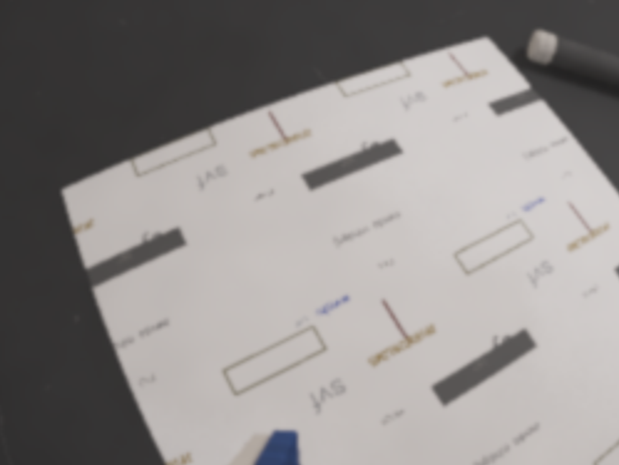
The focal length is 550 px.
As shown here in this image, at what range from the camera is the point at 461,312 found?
0.620 feet

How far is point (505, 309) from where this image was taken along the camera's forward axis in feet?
0.623

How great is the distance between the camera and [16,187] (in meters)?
0.207

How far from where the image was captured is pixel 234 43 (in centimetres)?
24.6

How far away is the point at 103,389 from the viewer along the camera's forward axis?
17.2 centimetres

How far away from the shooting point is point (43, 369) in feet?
0.572

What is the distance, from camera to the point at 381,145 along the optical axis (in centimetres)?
22.2
